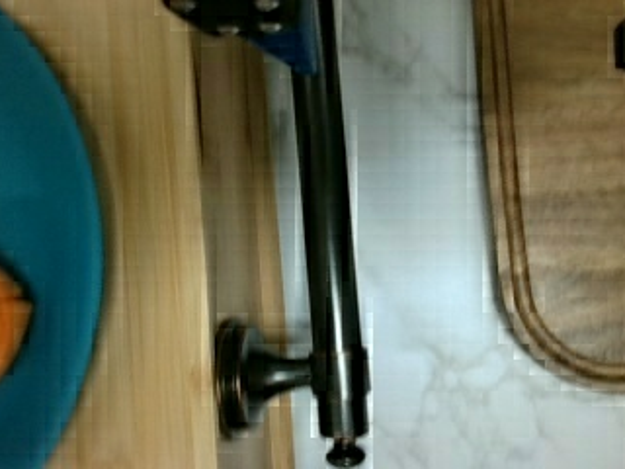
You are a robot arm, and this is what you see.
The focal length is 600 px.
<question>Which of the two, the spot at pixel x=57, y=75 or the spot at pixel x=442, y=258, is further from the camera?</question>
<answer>spot at pixel x=442, y=258</answer>
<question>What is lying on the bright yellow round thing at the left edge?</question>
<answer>It's teal, not yellow; something orange is on it.</answer>
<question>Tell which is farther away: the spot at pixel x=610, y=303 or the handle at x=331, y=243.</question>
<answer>spot at pixel x=610, y=303</answer>
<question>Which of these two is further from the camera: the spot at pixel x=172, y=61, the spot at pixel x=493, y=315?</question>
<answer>spot at pixel x=493, y=315</answer>
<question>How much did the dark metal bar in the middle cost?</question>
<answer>I can't tell its price from a photo.</answer>
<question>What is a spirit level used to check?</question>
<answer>It checks whether a surface is perfectly horizontal or vertical.</answer>
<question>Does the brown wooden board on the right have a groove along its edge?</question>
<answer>Yes, it does.</answer>
